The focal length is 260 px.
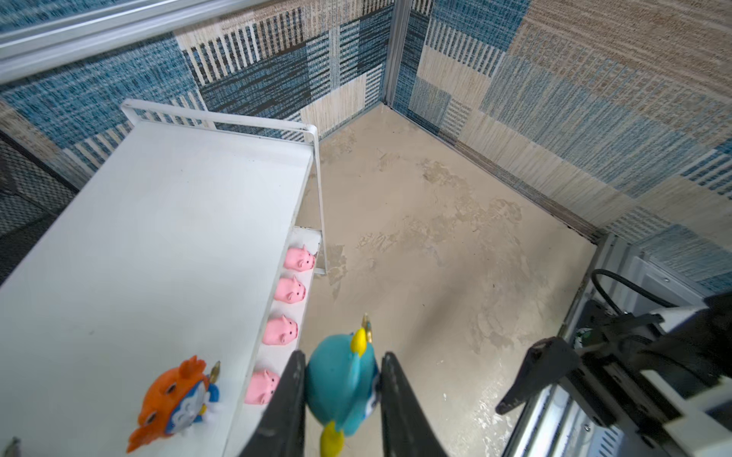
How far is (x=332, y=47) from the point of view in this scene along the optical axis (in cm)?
63.1

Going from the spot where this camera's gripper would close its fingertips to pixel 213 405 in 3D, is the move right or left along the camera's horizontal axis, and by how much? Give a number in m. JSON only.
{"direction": "left", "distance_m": 0.086}

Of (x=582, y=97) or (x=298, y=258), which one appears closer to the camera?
(x=298, y=258)

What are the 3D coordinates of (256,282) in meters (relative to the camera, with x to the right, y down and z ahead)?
(-0.074, 0.045, 0.200)

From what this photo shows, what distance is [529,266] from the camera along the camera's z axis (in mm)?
591

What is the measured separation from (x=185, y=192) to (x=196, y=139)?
0.07m

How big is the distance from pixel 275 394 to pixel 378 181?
2.133 ft

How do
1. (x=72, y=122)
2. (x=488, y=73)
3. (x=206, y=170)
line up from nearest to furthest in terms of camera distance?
(x=206, y=170) < (x=72, y=122) < (x=488, y=73)

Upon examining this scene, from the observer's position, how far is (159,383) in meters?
0.13

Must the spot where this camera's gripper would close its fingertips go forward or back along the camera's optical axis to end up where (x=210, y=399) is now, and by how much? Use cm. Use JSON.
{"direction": "forward", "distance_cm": 6.5}

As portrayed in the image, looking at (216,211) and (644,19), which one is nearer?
(216,211)

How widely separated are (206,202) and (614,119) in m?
0.75

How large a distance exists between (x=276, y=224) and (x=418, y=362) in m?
0.40

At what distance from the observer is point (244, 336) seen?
181mm

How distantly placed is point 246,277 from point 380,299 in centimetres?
38.1

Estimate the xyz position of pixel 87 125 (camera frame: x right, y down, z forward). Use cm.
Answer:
(-39.4, -13.3, 38.2)

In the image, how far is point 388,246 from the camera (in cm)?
59.9

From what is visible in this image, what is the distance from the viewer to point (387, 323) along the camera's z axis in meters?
0.51

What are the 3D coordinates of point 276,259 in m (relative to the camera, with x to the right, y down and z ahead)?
(-0.061, 0.030, 0.210)

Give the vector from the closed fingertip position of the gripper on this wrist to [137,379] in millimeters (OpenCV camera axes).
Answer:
(-137, 46, 71)

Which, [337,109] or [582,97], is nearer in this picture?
[582,97]

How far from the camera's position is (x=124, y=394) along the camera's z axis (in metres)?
0.16

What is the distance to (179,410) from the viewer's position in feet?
0.42

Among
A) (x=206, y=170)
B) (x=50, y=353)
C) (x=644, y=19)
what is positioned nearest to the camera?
(x=50, y=353)

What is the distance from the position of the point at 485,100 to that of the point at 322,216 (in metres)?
0.59

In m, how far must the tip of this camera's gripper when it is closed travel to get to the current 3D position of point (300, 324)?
0.28

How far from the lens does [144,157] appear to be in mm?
259
